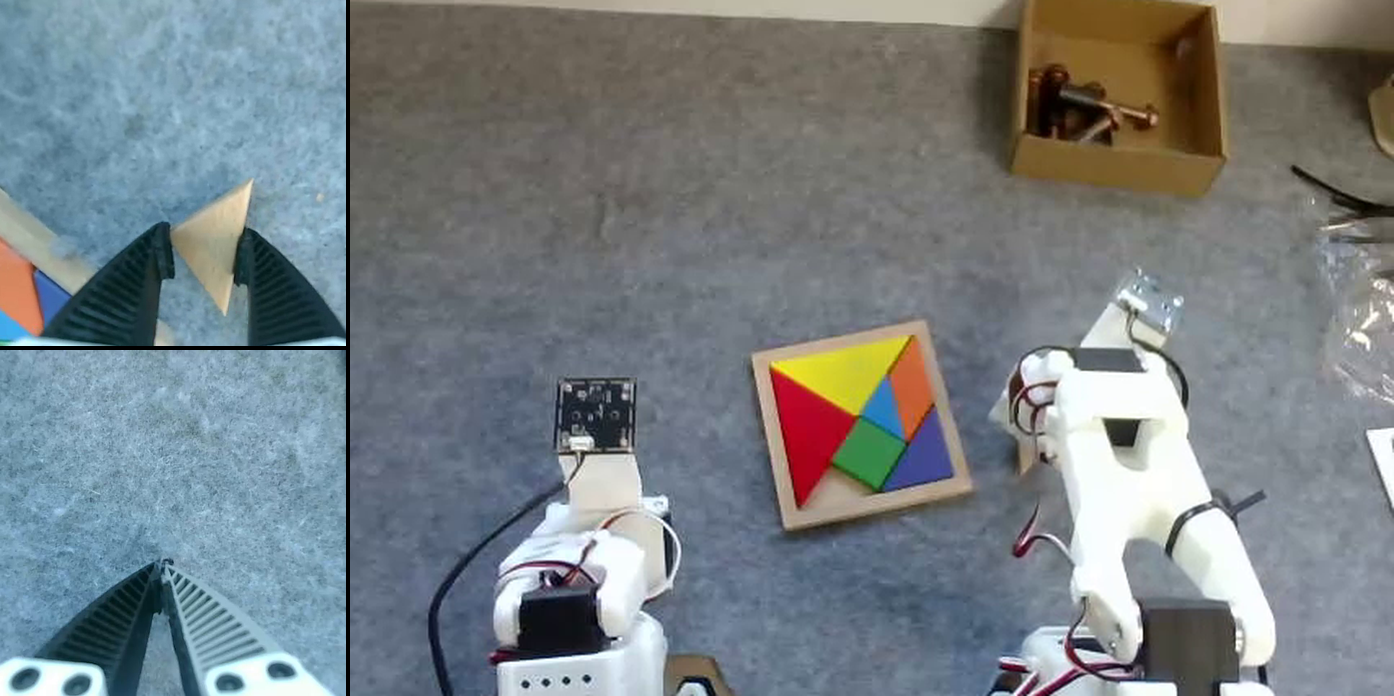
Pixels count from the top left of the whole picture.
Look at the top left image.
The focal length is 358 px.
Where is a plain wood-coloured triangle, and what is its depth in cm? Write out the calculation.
Location: (210, 235)
Opposite edges: (170, 233), (236, 246)
Span in the image = √((236 - 170)² + (246 - 233)²) = 67 px
Physical span ≈ 2.2 cm
Distance = focal length × physical span / span in the image = 358 × 2.2 / 67 = 11.8 cm
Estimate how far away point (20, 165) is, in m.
0.129
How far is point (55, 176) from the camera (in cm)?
12.9
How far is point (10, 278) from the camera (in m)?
0.134
